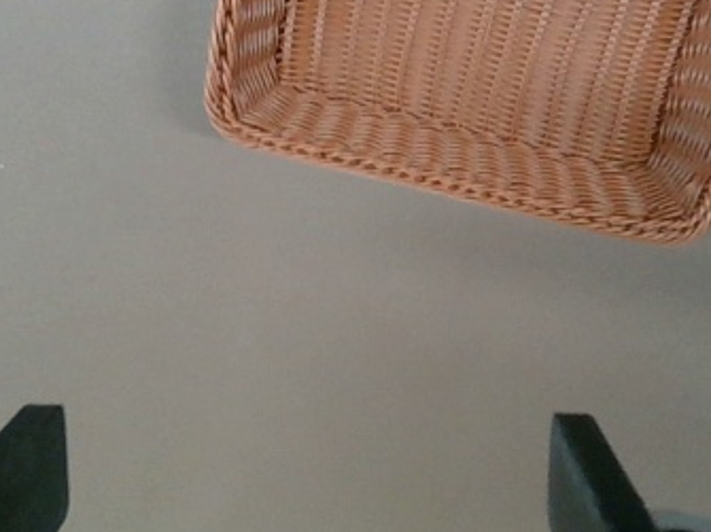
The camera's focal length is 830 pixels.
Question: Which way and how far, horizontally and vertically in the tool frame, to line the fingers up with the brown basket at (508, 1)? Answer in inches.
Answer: Right by 4.4 in, up by 5.0 in

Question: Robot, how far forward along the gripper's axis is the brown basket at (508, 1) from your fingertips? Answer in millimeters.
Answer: 417 mm

